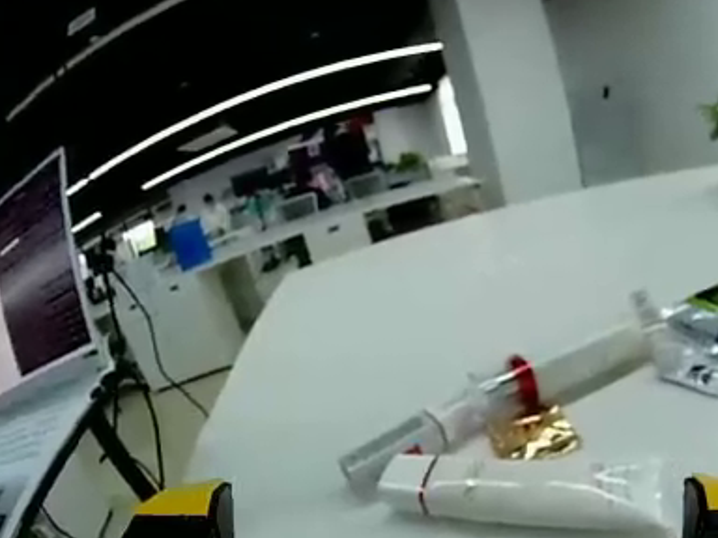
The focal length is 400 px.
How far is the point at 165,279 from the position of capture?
2.614m

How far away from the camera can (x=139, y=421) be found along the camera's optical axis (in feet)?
7.477

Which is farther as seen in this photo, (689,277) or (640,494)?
(689,277)

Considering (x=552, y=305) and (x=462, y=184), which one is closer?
(x=552, y=305)

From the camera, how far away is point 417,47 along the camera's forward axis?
384.1 cm

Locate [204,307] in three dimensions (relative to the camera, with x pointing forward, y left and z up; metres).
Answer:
(2.537, 1.055, -0.228)

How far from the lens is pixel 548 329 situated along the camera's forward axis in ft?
1.324

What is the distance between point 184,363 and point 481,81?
2.858m

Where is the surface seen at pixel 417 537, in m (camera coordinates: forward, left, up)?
(0.211, -0.030, -0.172)

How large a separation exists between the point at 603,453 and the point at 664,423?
0.187 feet

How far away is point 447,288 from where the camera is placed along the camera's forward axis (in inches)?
24.98

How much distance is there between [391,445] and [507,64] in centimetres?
286.5

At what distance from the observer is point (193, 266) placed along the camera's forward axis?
2.693m

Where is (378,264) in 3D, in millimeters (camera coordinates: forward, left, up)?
(950, -47, 11)

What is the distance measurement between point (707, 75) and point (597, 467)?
2737 mm

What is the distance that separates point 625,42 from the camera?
2116mm

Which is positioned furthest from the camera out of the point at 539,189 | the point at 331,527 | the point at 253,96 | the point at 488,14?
the point at 253,96

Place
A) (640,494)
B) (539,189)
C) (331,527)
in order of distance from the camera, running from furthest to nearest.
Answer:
1. (539,189)
2. (331,527)
3. (640,494)

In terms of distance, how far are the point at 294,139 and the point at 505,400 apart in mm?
5559

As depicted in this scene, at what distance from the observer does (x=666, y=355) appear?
258 mm

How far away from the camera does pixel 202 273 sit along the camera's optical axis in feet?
8.584

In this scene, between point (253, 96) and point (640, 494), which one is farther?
point (253, 96)

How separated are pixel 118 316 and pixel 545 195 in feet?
10.759
